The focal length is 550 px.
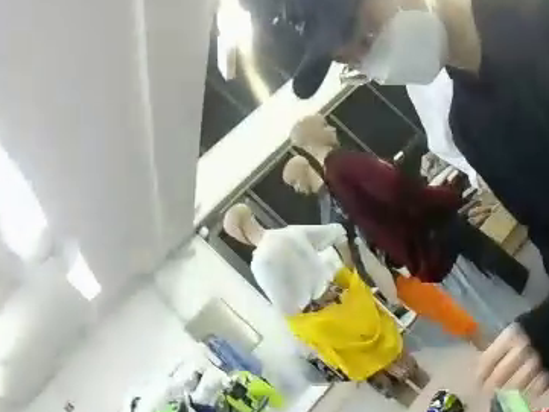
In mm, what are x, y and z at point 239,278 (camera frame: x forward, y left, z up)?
(5601, 359, -737)

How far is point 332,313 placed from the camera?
8.039 ft

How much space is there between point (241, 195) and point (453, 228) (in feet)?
11.69

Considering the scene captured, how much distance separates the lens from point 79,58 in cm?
231.6

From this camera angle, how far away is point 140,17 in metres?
2.46

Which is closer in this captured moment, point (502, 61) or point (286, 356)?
point (502, 61)

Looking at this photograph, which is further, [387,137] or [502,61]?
[387,137]

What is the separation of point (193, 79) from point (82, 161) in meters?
0.86

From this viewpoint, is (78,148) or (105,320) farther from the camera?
(105,320)

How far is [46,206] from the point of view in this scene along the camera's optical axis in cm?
296.2

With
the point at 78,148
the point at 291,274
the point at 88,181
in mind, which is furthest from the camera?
the point at 88,181

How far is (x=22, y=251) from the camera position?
3033 millimetres

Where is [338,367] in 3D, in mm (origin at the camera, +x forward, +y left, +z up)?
(2478, -291, -744)

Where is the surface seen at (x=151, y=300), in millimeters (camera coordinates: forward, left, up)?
(5504, 1263, -939)

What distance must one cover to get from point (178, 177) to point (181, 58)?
4.760 ft

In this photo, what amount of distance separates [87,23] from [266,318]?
12.651 ft

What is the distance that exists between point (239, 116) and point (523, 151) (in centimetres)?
468.2

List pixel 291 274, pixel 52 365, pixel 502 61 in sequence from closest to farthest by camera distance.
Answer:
pixel 502 61 < pixel 291 274 < pixel 52 365

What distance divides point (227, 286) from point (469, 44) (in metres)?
5.09

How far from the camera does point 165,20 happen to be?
263.6 centimetres

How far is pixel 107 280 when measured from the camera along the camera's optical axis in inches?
182.62

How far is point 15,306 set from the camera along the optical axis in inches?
135.16

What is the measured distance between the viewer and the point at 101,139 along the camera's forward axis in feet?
9.76
